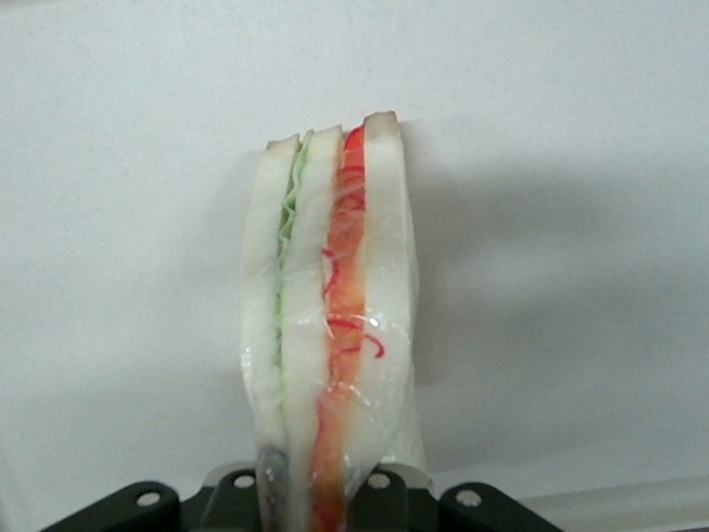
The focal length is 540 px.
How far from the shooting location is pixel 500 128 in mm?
201

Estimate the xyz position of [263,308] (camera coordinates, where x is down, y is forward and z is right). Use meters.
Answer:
(0.011, 0.145, -0.024)

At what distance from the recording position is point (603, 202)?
20.8 cm

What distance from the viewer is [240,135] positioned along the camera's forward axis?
20.6 cm

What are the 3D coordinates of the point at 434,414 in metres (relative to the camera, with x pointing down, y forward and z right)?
(0.066, 0.235, 0.035)

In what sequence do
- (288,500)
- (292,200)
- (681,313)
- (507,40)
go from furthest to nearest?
(681,313), (507,40), (292,200), (288,500)

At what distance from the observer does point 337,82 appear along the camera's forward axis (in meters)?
0.199

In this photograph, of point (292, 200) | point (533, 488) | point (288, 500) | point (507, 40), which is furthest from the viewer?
point (533, 488)

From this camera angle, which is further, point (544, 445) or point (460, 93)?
point (544, 445)

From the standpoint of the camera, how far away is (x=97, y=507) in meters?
0.109

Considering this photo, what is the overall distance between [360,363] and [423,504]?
0.113ft

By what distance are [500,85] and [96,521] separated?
7.15 inches

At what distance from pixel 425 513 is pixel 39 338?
19.3 cm

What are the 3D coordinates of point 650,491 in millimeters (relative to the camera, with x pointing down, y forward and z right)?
(104, 243, 137)

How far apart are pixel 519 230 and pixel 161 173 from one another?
0.468 feet

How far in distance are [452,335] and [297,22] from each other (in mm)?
136

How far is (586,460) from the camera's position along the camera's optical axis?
0.786 ft

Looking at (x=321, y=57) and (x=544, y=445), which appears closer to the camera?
(x=321, y=57)

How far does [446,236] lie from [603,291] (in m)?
0.069

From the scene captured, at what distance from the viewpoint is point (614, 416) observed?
0.233 m

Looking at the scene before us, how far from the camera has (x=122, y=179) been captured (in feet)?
0.695

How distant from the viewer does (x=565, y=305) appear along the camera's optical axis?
0.721ft

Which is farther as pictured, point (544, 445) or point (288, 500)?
point (544, 445)
